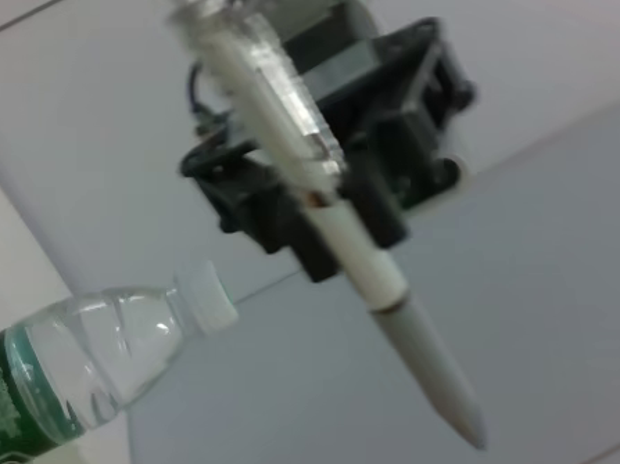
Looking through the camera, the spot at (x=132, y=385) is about 0.38 meters away.
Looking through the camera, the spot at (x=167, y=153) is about 0.85 meters away.
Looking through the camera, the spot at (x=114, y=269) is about 0.89 meters away.
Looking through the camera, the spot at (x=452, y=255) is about 0.85 meters away.
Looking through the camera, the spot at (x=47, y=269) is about 0.83 meters away.
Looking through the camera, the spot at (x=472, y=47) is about 0.89 meters away.
